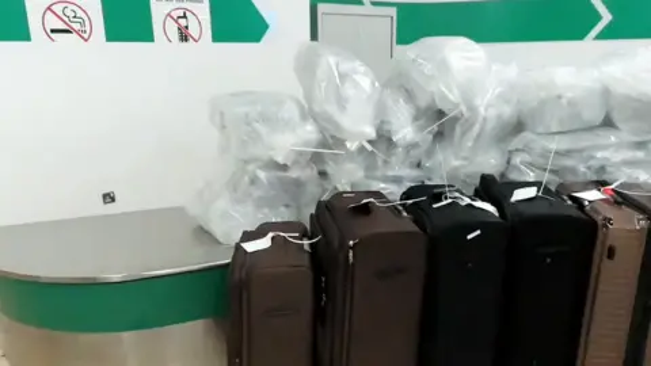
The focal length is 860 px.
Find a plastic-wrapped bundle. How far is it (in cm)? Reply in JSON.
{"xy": [255, 198], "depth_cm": 337.6}
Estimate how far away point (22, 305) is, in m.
3.237
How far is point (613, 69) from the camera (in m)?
3.379
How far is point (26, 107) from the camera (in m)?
3.670
